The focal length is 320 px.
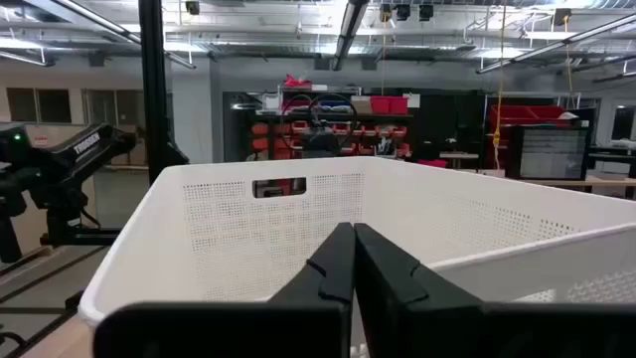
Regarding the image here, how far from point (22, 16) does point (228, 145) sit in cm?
312.1

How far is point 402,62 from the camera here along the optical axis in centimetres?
524.4

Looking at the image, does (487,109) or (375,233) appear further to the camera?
(487,109)

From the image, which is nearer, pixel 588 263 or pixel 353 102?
pixel 588 263

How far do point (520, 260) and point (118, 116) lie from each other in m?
6.147

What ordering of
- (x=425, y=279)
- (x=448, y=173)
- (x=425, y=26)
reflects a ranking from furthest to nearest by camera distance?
1. (x=425, y=26)
2. (x=448, y=173)
3. (x=425, y=279)

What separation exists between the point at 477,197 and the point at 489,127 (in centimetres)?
512.8

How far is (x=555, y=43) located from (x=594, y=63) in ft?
2.942

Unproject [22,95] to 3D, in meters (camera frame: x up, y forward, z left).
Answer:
(1.354, 5.117, 4.786)

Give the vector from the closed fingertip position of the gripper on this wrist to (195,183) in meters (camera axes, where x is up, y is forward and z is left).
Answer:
(0.014, 0.283, 0.163)

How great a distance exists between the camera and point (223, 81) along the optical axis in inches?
211.72

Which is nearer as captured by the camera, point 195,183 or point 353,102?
point 195,183

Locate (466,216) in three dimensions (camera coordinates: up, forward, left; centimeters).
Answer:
(-3.7, 33.1, -15.2)

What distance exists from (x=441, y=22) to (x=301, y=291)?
5.270 m

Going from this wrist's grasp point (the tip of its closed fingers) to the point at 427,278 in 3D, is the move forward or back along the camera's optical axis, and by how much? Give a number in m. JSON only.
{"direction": "back", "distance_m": 0.043}

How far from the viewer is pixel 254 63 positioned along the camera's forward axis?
5352 mm

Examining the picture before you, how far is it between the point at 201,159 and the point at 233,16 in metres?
2.273

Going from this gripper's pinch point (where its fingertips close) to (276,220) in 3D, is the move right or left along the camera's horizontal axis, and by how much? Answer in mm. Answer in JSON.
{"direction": "left", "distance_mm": 69}

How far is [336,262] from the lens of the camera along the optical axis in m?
0.075

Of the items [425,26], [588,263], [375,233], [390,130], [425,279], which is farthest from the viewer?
[425,26]

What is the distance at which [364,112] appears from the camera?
2.394 meters

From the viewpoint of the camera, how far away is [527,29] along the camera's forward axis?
4555mm

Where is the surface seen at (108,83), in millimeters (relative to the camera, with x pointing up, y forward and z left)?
(1574, 5156, 3419)

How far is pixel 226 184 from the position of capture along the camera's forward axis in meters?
0.409

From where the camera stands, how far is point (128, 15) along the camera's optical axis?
4.390 metres

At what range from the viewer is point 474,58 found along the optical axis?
5158 mm

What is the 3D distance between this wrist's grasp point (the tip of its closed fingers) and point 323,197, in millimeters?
358
